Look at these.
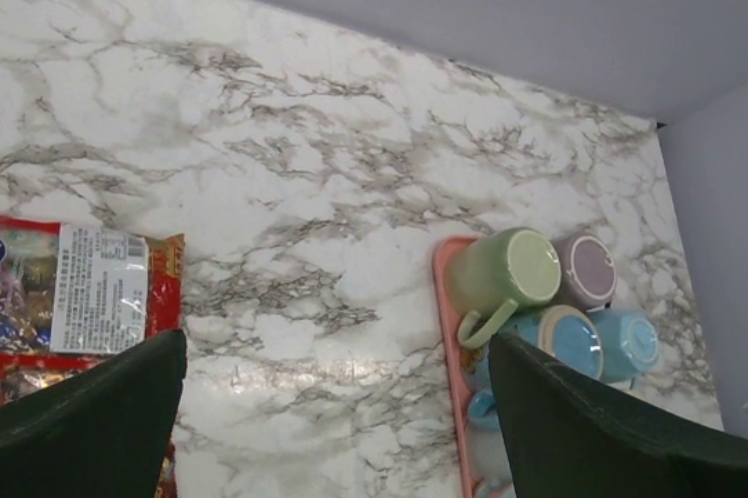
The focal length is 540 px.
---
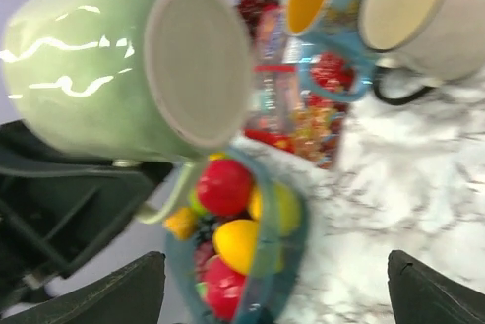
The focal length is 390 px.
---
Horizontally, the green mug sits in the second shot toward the left.
